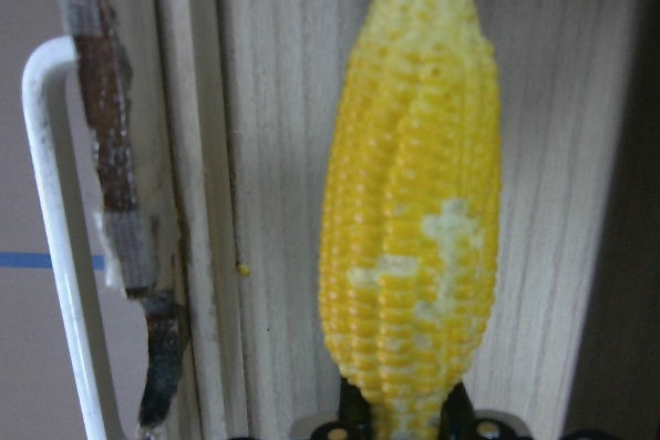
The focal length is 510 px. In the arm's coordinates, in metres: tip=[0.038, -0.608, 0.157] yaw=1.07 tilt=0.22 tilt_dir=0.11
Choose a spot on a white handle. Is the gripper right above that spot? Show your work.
White handle: at (52, 60)
Going straight down, the gripper lands at: (397, 390)
Error right in the picture ≈ -0.096 m
Error up in the picture ≈ 0.102 m
Picture right, in the arm's axes = (cos(yaw), sin(yaw)) = (cos(1.07), sin(1.07)) = (0.480, 0.877)
Picture up, in the arm's axes = (-sin(yaw), cos(yaw)) = (-0.877, 0.480)
Move = error right · picture right + error up · picture up = -0.096 · (0.480, 0.877) + 0.102 · (-0.877, 0.480) = (-0.136, -0.035) m
Goal = tip + move = (0.038, -0.608) + (-0.136, -0.035) = (-0.098, -0.643) m
Distance to move = √((-0.136)² + (-0.035)²) = 0.140 m
Lined up (within 0.02 m)? 0.140 ≥ 0.02, so no
